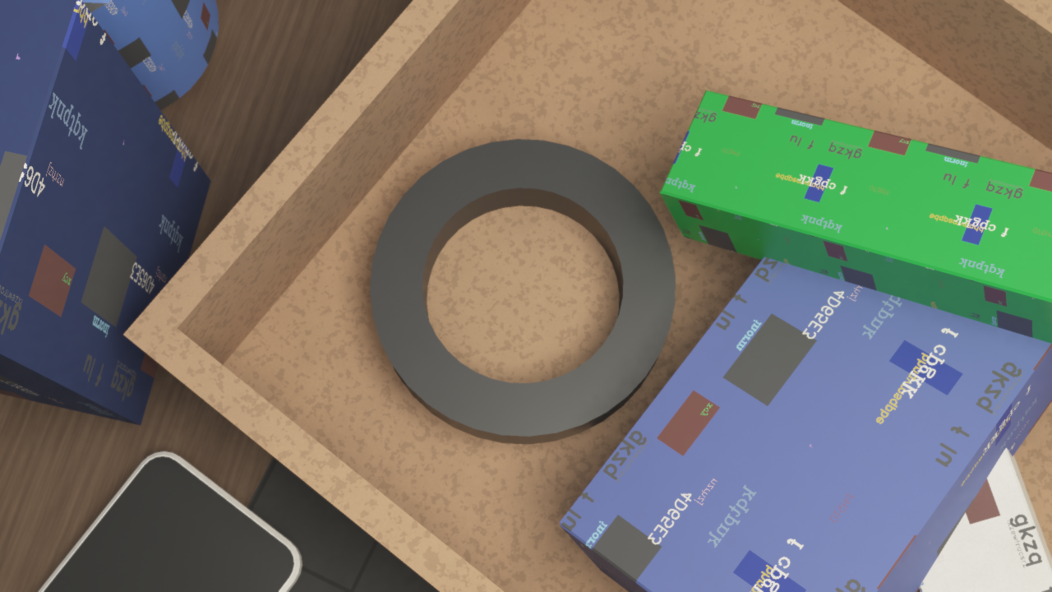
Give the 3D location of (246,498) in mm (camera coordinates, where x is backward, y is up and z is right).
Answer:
(-539, -78, -107)

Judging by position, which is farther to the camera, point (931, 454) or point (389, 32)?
point (389, 32)

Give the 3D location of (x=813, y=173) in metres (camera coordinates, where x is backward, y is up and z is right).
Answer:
(-0.467, 0.041, 0.096)

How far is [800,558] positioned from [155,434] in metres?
0.25

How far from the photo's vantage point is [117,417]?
53.0 cm

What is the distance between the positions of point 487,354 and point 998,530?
198 mm

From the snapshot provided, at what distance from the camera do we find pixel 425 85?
0.54m

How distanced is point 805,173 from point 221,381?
0.683 feet

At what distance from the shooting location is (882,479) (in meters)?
0.45

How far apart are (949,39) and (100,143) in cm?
32.3

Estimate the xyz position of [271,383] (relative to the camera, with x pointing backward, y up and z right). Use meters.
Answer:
(-0.546, -0.034, -0.099)

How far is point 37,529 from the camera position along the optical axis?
1.760 feet

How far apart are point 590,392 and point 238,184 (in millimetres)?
168

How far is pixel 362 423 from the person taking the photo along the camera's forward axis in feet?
1.78

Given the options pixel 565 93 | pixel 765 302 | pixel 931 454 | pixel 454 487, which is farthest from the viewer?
pixel 565 93

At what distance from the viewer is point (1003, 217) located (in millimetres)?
440

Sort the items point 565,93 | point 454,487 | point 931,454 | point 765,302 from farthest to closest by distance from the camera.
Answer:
1. point 565,93
2. point 454,487
3. point 765,302
4. point 931,454

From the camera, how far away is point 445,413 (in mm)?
519

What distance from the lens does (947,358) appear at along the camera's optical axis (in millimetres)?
464

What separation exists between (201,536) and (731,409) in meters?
0.20

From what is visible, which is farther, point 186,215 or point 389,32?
point 186,215

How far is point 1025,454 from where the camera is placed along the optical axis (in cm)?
54.0
